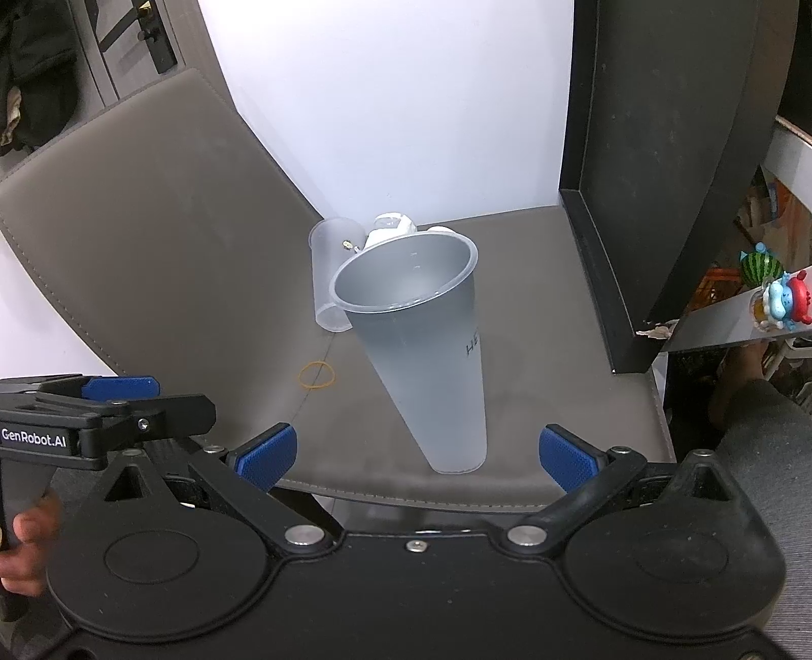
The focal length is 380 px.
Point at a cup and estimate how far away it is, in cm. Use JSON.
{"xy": [421, 351], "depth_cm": 19.6}
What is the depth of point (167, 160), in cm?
33.3
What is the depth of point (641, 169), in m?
0.31
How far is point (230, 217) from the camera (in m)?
0.42
